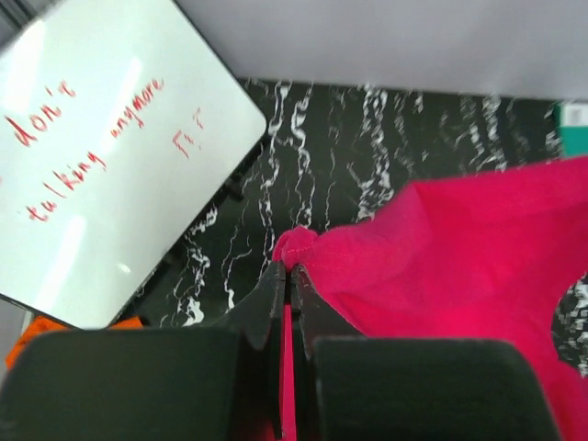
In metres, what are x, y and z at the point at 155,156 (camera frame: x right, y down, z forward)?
(-0.192, -0.093, 0.490)

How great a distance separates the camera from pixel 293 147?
0.607 meters

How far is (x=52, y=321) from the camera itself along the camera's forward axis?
1.611 feet

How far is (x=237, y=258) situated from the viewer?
0.555 metres

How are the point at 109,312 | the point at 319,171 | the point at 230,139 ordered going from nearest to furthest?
the point at 109,312 < the point at 230,139 < the point at 319,171

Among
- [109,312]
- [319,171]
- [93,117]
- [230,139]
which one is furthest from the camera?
[319,171]

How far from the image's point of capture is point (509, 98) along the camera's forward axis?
64.4cm

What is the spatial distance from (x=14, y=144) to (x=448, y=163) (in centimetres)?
61.3

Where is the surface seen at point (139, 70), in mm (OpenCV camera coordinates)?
(-200, -197, 455)

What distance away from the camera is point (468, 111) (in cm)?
63.5

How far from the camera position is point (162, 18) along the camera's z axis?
45.8cm

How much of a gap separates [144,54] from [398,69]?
397mm

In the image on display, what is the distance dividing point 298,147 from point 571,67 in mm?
459

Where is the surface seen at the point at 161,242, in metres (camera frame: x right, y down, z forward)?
(-0.196, 0.026, 0.521)

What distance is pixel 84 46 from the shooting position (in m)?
0.413

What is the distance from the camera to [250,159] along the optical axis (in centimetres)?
59.8

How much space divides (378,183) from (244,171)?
0.223m

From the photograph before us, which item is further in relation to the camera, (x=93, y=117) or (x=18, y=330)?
(x=18, y=330)

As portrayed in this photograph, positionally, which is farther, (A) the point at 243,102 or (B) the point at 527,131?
(B) the point at 527,131

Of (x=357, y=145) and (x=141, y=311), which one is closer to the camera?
(x=141, y=311)

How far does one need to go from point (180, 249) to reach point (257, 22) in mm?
359

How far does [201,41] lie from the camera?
1.627ft

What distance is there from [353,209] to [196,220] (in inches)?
9.88
